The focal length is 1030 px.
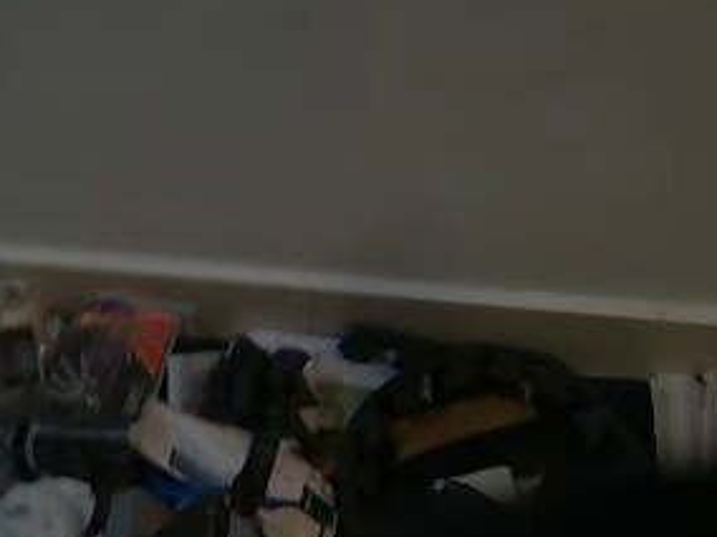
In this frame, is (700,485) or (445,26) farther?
(445,26)

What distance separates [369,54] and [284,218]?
14.4 centimetres

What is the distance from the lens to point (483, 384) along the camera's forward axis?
760mm

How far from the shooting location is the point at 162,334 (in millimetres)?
737

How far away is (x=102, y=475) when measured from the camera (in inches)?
26.90

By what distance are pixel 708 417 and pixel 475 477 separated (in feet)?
0.584

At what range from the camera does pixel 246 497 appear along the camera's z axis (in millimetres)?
670

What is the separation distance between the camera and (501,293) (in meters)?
0.756

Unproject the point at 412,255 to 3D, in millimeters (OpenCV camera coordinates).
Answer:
(38, -8, 740)

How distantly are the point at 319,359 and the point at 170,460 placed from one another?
0.470ft

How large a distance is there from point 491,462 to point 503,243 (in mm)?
156

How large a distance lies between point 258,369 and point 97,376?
0.116 metres

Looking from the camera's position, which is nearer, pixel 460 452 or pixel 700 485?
pixel 700 485

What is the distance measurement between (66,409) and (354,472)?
0.208 metres

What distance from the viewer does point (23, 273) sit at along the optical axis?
761mm

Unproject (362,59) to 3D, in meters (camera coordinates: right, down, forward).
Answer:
(0.001, -0.125, 0.632)

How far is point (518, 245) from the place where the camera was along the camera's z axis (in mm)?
728

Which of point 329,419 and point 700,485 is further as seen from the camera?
point 329,419

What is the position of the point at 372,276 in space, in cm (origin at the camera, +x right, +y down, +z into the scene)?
(1.0, 0.6, 75.5)

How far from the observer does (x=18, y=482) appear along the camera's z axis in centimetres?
69.2

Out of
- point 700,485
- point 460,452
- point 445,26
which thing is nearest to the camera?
point 700,485

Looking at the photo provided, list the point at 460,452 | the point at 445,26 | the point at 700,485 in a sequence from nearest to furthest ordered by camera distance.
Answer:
the point at 700,485, the point at 445,26, the point at 460,452

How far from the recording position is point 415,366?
0.760 m
